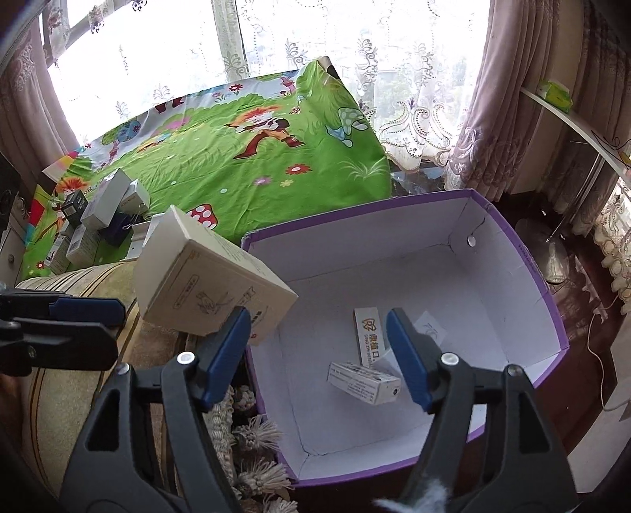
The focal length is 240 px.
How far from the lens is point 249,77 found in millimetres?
617

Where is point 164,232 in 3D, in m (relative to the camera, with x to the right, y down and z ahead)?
(-0.086, -0.007, 0.115)

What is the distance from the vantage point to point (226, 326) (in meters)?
0.092

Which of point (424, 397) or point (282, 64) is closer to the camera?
point (424, 397)

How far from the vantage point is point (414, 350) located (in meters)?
0.082

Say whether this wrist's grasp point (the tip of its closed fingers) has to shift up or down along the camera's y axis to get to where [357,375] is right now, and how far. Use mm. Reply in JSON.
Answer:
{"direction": "down", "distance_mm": 87}

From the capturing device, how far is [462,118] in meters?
0.828

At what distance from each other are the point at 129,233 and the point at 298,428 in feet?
1.140

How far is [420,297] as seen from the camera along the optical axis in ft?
1.007

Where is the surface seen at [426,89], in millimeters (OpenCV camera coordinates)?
(404, -588, 715)

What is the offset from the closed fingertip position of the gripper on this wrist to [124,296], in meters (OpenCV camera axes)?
(-0.149, 0.002, 0.008)

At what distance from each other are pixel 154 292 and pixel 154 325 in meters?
0.050

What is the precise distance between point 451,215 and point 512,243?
100 mm

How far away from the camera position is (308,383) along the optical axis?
0.797 feet

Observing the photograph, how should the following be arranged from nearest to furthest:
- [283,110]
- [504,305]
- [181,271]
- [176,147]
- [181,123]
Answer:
[181,271] → [504,305] → [176,147] → [283,110] → [181,123]

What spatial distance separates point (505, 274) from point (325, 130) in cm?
34.6

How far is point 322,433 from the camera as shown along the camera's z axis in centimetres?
20.3

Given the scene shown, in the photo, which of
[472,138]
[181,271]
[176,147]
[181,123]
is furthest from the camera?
[472,138]

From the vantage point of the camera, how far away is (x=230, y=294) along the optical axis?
0.125m

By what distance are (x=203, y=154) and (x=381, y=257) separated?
1.198 feet

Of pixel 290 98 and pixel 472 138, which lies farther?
pixel 472 138

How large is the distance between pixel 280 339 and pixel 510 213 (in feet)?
4.462

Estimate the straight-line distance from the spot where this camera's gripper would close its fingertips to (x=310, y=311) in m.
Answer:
0.177

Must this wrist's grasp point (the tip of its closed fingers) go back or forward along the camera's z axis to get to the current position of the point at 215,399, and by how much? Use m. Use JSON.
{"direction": "back", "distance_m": 0.068}

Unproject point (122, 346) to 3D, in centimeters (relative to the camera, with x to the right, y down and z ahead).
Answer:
(-11.8, 6.1, 10.0)

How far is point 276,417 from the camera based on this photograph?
166 mm

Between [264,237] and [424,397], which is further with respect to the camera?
[264,237]
